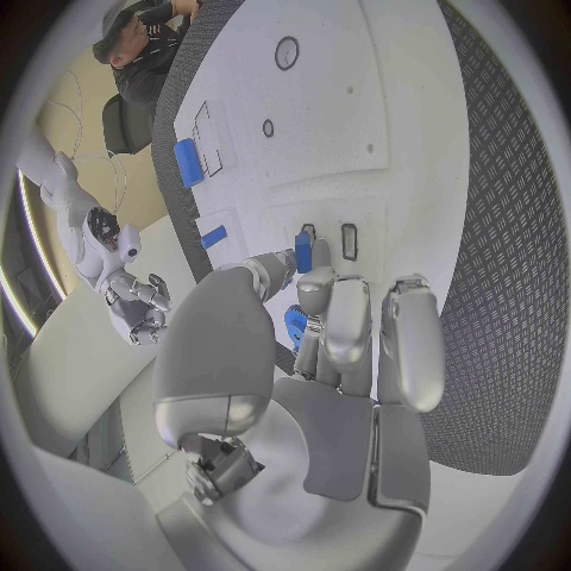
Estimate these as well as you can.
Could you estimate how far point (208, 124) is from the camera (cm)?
13.1 centimeters

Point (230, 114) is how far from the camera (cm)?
12.7 centimeters

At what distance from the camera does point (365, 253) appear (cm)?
10.8 centimeters

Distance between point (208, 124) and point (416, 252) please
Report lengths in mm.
216 millimeters

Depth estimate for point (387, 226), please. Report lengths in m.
0.093 meters

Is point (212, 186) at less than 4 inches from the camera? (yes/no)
no

